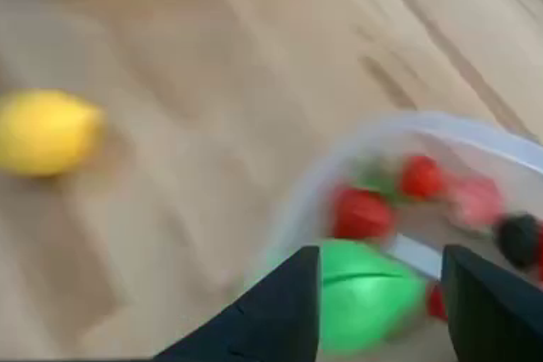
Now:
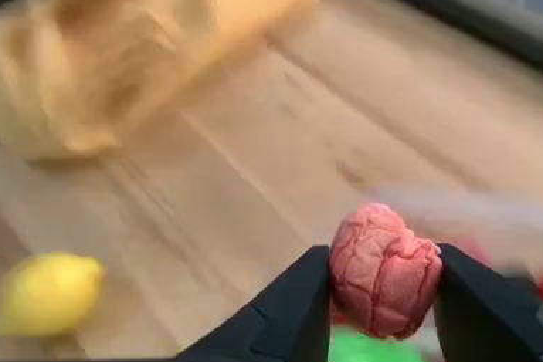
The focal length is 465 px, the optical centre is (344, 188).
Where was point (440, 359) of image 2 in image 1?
[435, 281]
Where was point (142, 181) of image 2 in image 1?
[144, 19]
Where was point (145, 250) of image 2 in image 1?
[142, 102]
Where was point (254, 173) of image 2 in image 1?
[273, 43]
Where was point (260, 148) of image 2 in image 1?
[283, 14]
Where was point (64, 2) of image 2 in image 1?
out of view
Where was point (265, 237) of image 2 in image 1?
[276, 118]
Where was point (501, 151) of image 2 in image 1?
[538, 85]
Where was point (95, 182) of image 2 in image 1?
[88, 7]
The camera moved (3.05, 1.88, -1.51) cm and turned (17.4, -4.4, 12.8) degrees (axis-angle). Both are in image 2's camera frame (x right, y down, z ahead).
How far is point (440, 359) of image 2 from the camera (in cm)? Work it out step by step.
In image 1: (435, 281)
Lens distortion: small
Without the rotation = (435, 281) rotated by (-17.4, 4.4, -12.8) degrees = (523, 414)
Shift in x = 523 - 440 = 83 px
Pixels from centre = 523 - 344 = 179 px
Depth = (focal length * move right - pixels from centre * move ahead) / shift = (465 * 3.05 - 179 * (-1.51)) / 83 = (1418.25 - (-270.29)) / 83 = 1688.54 / 83 = 20.3 cm
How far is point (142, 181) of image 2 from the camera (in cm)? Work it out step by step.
In image 1: (144, 19)
Lens distortion: small
Without the rotation = (144, 19) rotated by (-17.4, 4.4, -12.8) degrees = (178, 209)
Shift in x = 178 - 142 = 36 px
Pixels from centre = 178 - 344 = -166 px
Depth = (focal length * move right - pixels from centre * move ahead) / shift = (465 * 3.05 - (-166) * (-1.51)) / 36 = (1418.25 - 250.66) / 36 = 1167.59 / 36 = 32.4 cm
